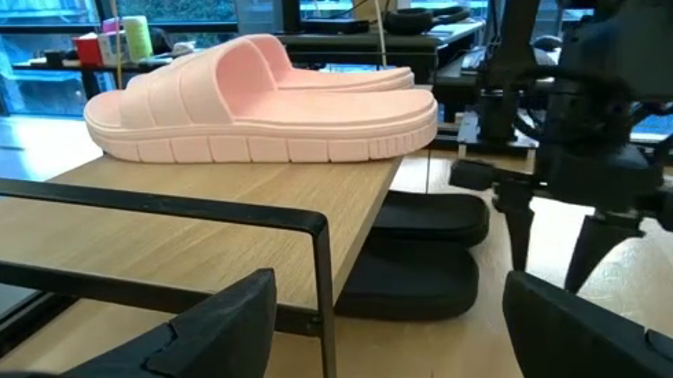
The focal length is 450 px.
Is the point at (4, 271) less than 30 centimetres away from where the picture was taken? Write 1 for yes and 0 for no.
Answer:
1
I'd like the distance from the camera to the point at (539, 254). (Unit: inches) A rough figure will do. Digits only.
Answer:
17
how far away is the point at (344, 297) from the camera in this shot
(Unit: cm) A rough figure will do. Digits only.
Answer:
35
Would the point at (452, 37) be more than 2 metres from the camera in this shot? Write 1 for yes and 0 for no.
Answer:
0
